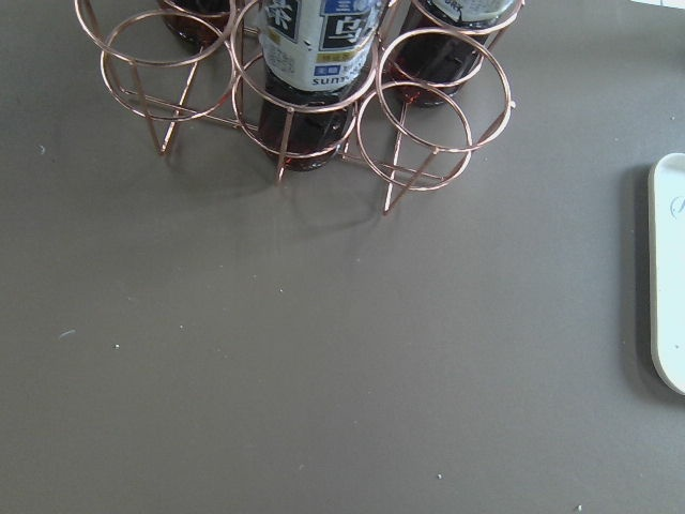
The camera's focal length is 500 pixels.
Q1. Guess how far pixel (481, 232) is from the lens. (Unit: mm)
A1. It's 415mm away.

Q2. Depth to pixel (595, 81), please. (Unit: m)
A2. About 0.481m from the camera.

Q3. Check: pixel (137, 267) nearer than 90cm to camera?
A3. yes

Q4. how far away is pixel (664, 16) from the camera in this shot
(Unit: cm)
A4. Roughly 52.2cm.

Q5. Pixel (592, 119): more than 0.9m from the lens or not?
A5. no

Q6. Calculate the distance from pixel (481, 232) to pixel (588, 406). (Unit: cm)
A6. About 16.1cm, straight-line.

